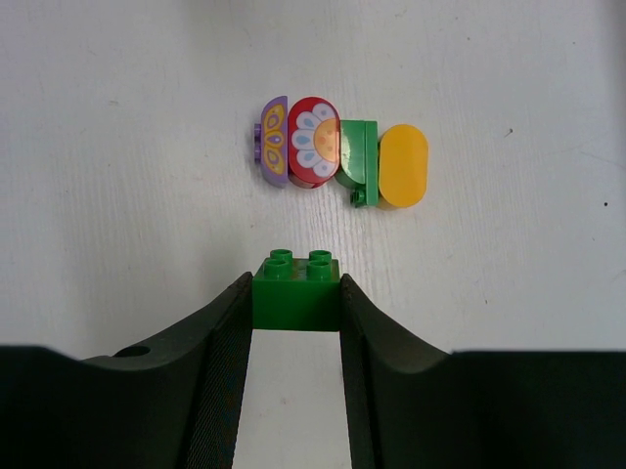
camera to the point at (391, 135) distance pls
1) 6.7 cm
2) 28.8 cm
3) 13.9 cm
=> 2
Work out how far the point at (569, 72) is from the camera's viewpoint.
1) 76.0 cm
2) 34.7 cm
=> 2
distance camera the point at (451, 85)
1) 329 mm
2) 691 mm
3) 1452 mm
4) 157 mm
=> 1
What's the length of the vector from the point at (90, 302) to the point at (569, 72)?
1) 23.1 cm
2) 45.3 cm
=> 2
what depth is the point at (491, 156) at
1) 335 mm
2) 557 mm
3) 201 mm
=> 1
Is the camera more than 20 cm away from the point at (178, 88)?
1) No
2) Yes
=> 2
